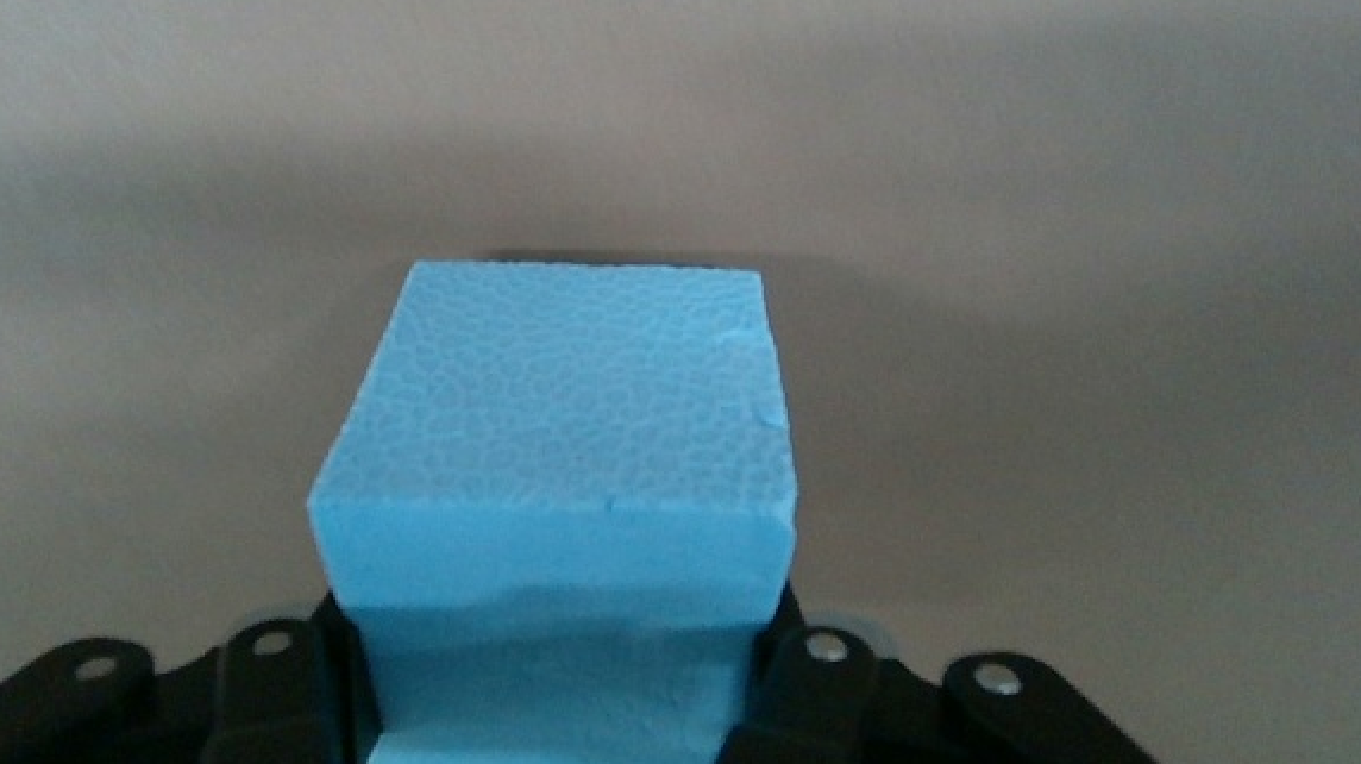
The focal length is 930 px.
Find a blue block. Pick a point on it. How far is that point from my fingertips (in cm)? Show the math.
Where the fingertips would meet: pixel (575, 599), depth ≈ 16.4 cm
Blue block: pixel (555, 496), depth ≈ 11.6 cm
Forward = object depth − fingertip depth = 11.6 − 16.4 = -4.8 cm
Right of the fingertips ≈ 0.1 cm
Down from the fingertips ≈ -3.1 cm
Distance = √(forward² + right² + down²) = √((-4.8)² + 0.1² + (-3.1)²) = 5.7 cm
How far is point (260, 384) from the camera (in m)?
0.173
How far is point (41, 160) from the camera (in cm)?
16.0
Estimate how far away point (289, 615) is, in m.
0.120
